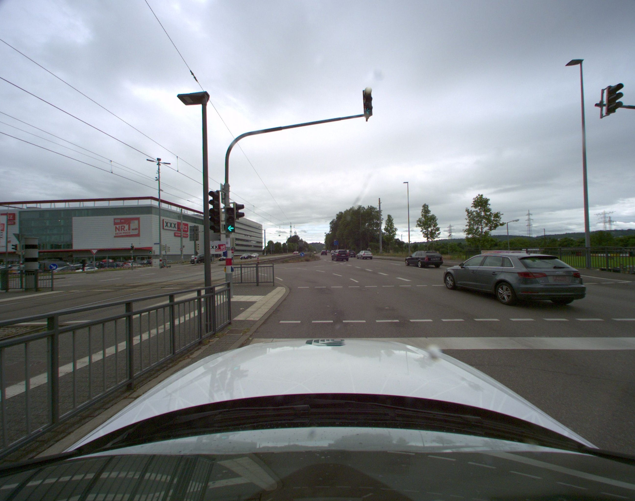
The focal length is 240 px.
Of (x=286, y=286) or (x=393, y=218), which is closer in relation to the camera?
(x=286, y=286)

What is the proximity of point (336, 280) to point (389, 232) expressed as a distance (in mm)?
36694

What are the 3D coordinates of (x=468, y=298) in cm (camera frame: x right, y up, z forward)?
(461, -153, 745)

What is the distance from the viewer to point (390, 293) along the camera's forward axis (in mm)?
8410

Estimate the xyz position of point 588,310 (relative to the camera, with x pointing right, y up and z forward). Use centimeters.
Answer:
(654, -149, 583)

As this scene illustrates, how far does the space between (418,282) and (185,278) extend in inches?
526

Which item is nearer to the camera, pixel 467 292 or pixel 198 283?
pixel 467 292

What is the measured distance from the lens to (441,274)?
48.8 feet

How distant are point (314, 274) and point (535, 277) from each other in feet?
37.7

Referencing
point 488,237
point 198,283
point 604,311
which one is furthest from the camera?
point 488,237

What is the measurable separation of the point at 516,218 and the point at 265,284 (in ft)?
95.5

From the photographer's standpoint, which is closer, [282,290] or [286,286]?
[282,290]

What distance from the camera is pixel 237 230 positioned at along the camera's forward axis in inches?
319

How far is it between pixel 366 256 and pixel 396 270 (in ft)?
67.1

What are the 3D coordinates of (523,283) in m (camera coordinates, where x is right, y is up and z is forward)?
(5.06, -0.86, 5.97)

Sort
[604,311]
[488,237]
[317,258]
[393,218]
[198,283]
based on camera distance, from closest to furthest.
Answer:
1. [604,311]
2. [198,283]
3. [488,237]
4. [317,258]
5. [393,218]

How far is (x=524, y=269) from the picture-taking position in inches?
241

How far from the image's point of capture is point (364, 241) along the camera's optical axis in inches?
2453

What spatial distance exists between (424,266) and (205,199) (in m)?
18.6

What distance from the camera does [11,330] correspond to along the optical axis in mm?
5100

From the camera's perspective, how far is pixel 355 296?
26.7ft

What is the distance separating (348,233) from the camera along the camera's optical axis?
229 ft

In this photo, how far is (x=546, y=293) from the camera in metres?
5.59
